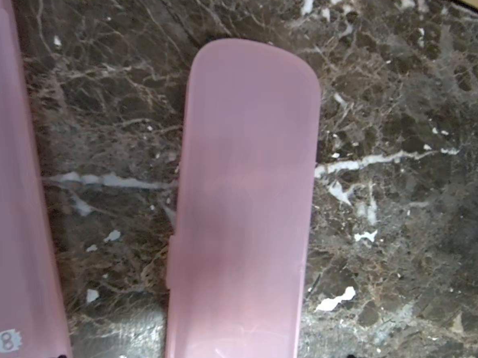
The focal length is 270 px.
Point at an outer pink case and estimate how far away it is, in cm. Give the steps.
Location: (238, 242)
Opposite edges: (169, 249), (304, 263)
Size in the image = sqrt((304 - 169)**2 + (263 - 249)**2) = 136 px
Physical size ~ 8.1 cm
Depth = focal length * physical size / size in the image = 270 * 8.1 / 136 = 16.1 cm
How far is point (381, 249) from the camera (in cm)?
18.5
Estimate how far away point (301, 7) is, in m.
0.163
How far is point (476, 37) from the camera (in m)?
0.199
